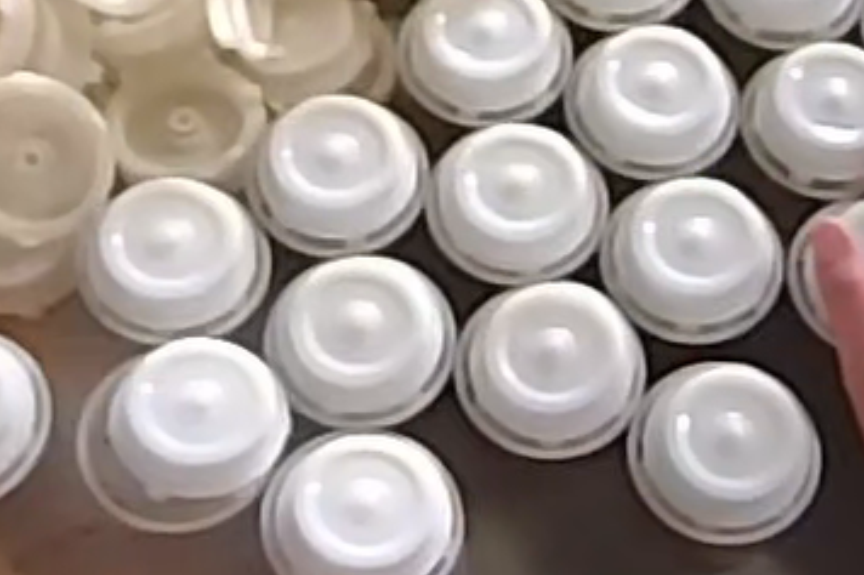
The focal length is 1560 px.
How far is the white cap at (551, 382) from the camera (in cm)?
55.1
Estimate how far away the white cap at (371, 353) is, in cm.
54.5
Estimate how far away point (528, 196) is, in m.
0.56
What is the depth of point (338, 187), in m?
0.56
